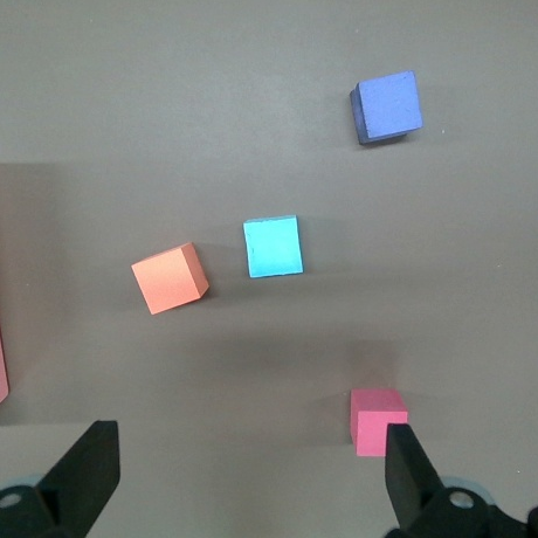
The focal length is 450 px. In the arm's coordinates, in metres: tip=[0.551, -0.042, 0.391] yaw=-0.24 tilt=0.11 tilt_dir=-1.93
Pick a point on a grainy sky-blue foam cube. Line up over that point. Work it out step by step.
Grainy sky-blue foam cube: at (273, 240)
Going straight down, the gripper lands at: (277, 259)
Error right in the picture ≈ -0.005 m
Error up in the picture ≈ 0.021 m
Picture right, in the arm's axes = (cos(yaw), sin(yaw)) = (cos(-0.24), sin(-0.24)) = (0.971, -0.238)
Picture up, in the arm's axes = (-sin(yaw), cos(yaw)) = (0.238, 0.971)
Move = error right × picture right + error up × picture up = -0.005 × (0.971, -0.238) + 0.021 × (0.238, 0.971) = (0.000, 0.022) m
Target = tip + move = (0.551, -0.042) + (0.000, 0.022) = (0.551, -0.020) m
Distance to move = √(0.000² + 0.022²) = 0.022 m
Lined up before the move (within 0.02 m)? 0.022 ≥ 0.02, so no
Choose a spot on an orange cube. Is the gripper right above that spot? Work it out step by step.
Orange cube: at (171, 277)
Going straight down, the gripper lands at: (277, 259)
Error right in the picture ≈ -0.117 m
Error up in the picture ≈ -0.017 m
Picture right, in the arm's axes = (cos(yaw), sin(yaw)) = (cos(-0.24), sin(-0.24)) = (0.971, -0.238)
Picture up, in the arm's axes = (-sin(yaw), cos(yaw)) = (0.238, 0.971)
Move = error right × picture right + error up × picture up = -0.117 × (0.971, -0.238) + (-0.017) × (0.238, 0.971) = (-0.118, 0.011) m
Target = tip + move = (0.551, -0.042) + (-0.118, 0.011) = (0.433, -0.031) m
Distance to move = √((-0.118)² + 0.011²) = 0.119 m
Lined up (within 0.02 m)? 0.119 ≥ 0.02, so no
